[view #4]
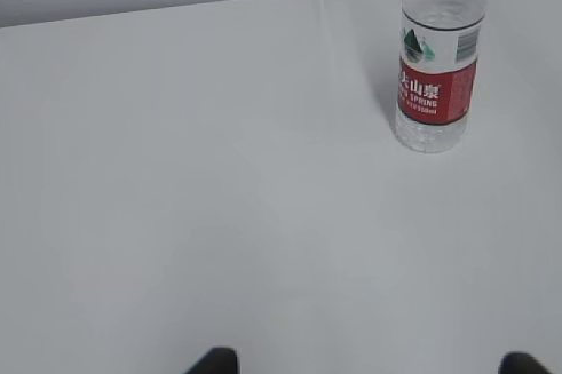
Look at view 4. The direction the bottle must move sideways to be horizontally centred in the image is left.
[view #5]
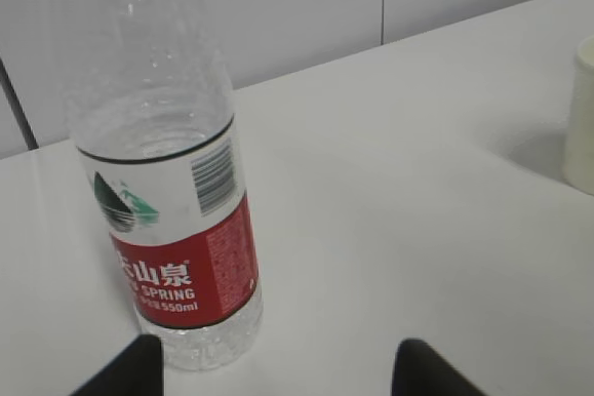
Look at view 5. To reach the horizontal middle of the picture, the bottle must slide right.
